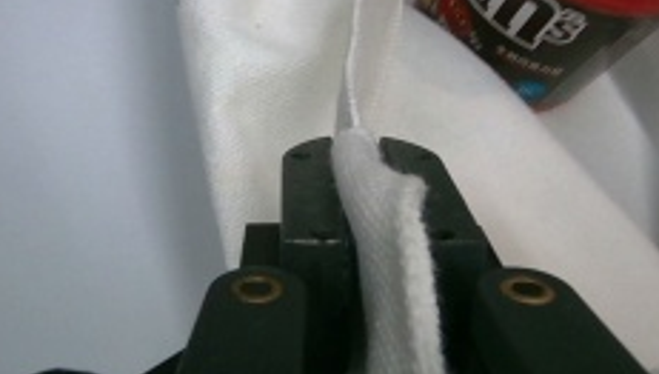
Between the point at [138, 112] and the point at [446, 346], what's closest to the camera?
The point at [446, 346].
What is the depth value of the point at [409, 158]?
10.1 cm.
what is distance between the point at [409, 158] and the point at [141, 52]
11.9 cm.
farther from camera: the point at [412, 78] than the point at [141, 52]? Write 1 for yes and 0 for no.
0
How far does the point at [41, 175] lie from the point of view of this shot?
17.2 cm.
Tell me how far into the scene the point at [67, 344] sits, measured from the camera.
16.1 cm.
